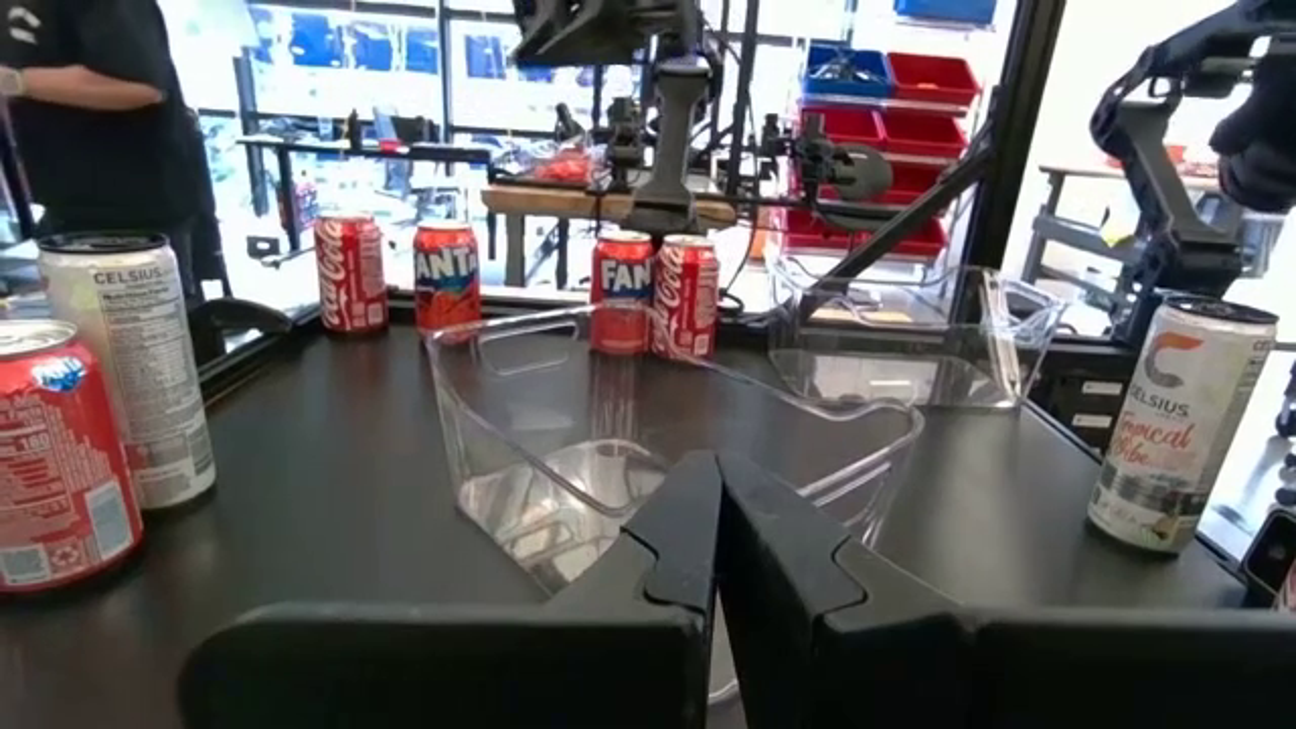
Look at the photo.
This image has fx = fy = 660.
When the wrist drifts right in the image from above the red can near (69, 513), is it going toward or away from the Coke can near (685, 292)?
toward
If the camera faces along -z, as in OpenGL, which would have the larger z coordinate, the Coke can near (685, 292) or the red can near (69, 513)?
the red can
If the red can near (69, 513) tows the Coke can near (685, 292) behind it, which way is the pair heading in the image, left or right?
left
